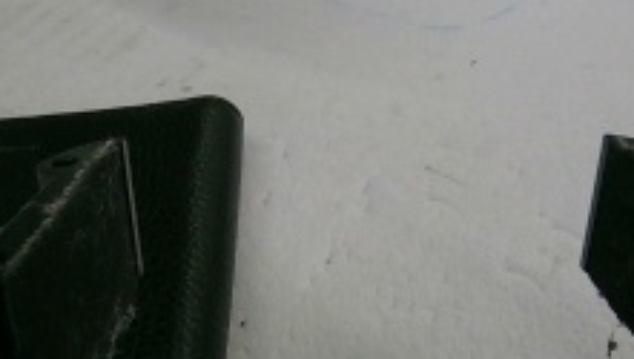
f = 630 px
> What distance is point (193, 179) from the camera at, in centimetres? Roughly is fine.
16 centimetres, roughly.
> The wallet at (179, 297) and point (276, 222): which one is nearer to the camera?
The wallet at (179, 297) is closer.
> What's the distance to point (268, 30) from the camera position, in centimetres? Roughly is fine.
The depth is 23 centimetres.
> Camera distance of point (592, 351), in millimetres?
The depth is 140 millimetres.
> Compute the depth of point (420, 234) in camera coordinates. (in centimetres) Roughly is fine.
Maybe 17 centimetres.
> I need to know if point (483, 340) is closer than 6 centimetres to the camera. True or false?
false
